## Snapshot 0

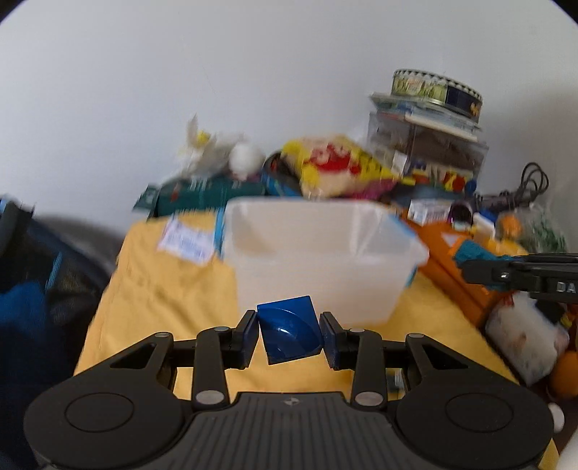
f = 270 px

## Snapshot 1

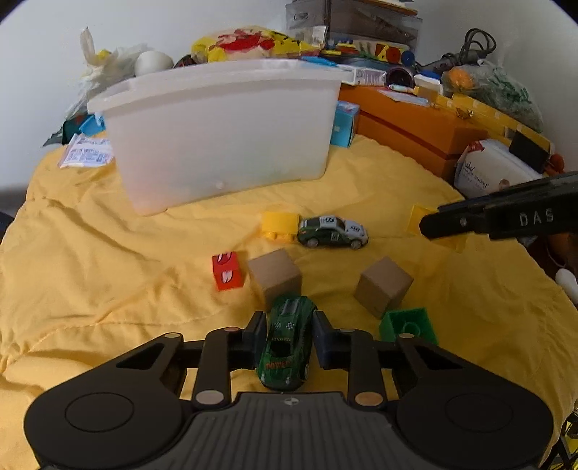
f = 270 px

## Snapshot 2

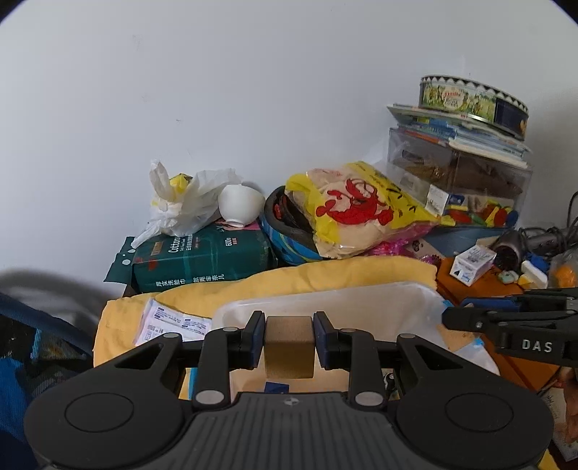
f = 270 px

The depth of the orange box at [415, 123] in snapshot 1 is 35.9 cm.
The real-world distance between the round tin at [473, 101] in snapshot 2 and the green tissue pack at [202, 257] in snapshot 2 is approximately 57.6 cm.
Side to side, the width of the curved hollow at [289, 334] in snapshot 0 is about 3.0 cm.
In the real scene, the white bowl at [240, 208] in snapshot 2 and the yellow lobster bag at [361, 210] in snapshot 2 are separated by 23.6 cm, point to point.
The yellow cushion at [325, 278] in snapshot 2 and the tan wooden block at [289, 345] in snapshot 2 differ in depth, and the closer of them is the tan wooden block.
